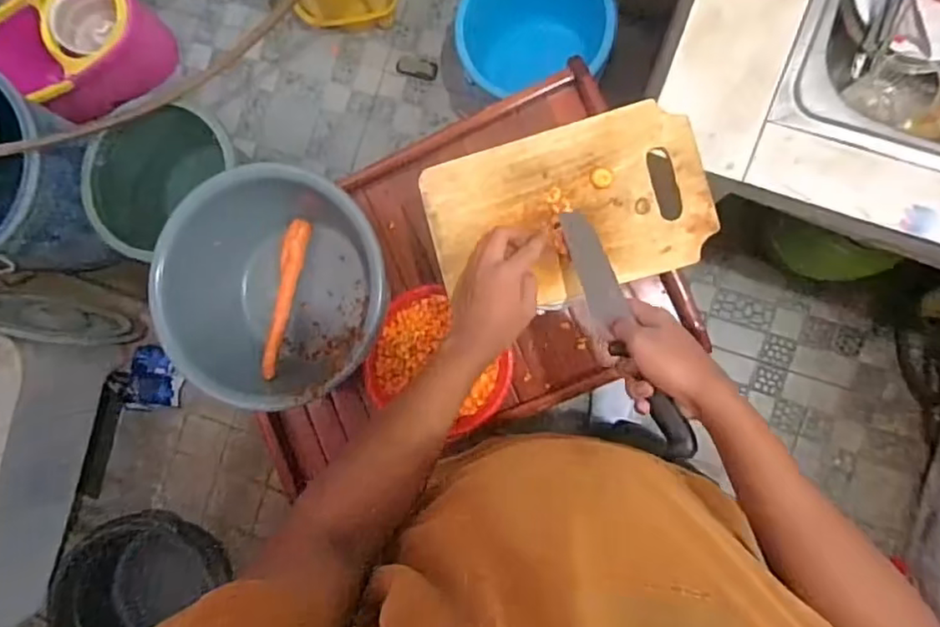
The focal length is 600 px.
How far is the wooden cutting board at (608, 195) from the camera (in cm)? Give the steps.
Endpoints: (436, 258), (705, 174)
Physical size ≈ 30.7 cm
Size in the image = √((705 − 436)² + (258 − 174)²) = 282 px
Depth = focal length × physical size / size in the image = 600 × 30.7 / 282 = 65.3 cm
